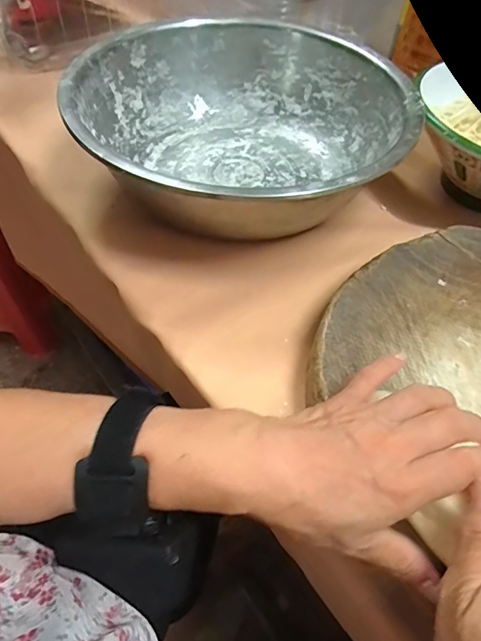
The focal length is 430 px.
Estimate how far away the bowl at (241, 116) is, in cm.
46.1
